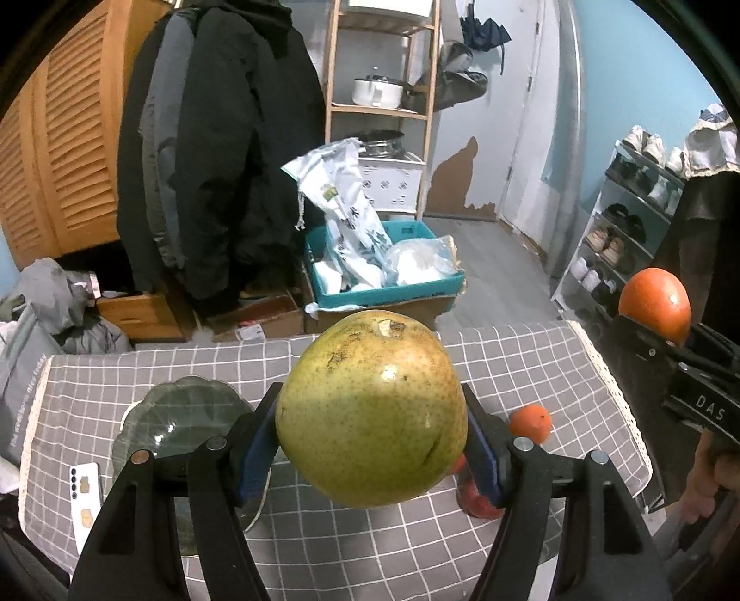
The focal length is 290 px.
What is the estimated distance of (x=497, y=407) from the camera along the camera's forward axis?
15.84 inches

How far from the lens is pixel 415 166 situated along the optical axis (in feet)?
2.391

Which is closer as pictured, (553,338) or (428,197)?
(553,338)

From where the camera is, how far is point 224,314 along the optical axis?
0.806 meters

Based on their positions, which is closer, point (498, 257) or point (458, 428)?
point (458, 428)

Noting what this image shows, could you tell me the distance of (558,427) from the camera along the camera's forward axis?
0.369 metres

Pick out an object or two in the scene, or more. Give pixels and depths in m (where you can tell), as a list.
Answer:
- dark green scalloped glass plate [185, 407]
- large yellow-green speckled pear [372, 411]: 0.069 m
- grey checked tablecloth [185, 364]: 0.378 m

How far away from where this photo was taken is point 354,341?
0.080m

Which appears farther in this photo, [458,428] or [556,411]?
[556,411]

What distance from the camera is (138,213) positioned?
0.449 metres

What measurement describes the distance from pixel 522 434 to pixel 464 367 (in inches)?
6.03

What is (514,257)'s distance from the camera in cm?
151.9

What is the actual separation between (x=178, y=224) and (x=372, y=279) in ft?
1.491

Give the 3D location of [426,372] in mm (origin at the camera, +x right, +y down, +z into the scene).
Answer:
(16, 17, 76)

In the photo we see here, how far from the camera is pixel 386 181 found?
75.2 centimetres

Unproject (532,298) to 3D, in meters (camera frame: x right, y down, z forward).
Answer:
(0.822, -0.064, 1.251)

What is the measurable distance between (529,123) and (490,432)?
202.7 cm

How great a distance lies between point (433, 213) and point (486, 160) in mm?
526
